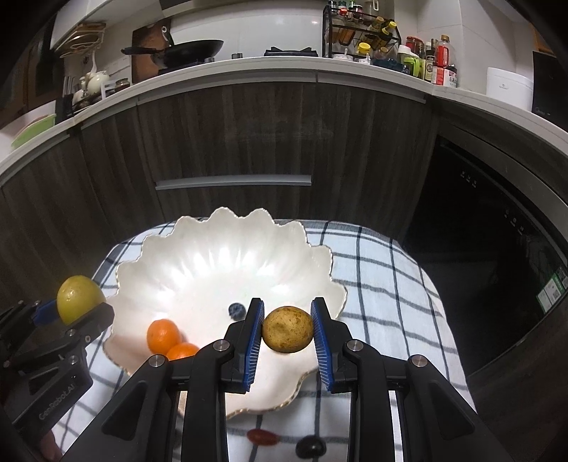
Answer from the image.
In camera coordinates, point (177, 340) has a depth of 19.8 cm.
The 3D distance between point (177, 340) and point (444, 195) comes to 72.3 cm.
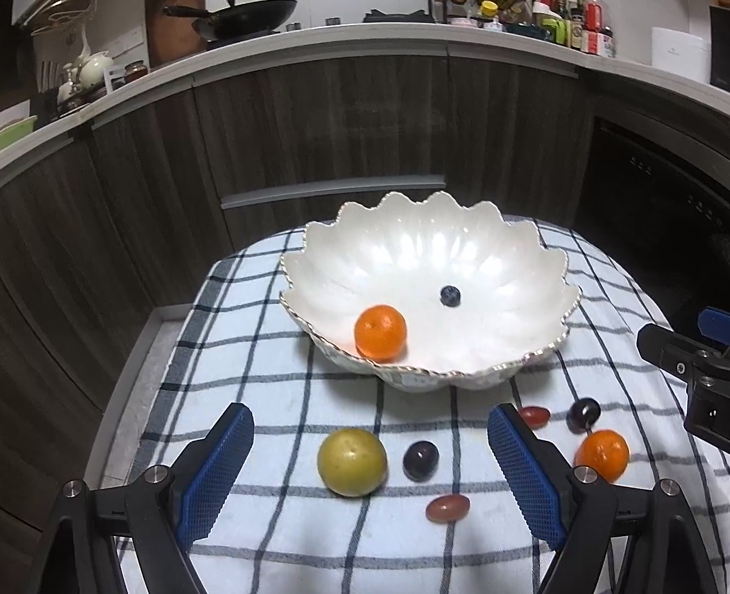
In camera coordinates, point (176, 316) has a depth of 104.7 cm.
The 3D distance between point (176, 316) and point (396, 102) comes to 97.5 cm.
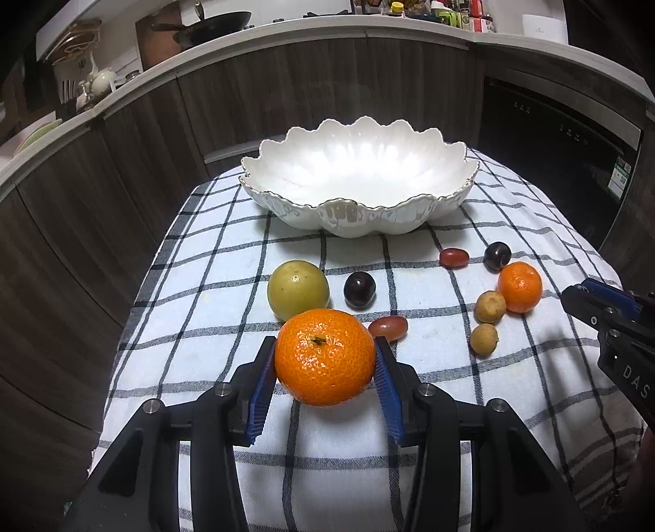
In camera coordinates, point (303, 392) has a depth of 9.1 cm.
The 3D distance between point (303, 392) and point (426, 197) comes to 15.8 cm.
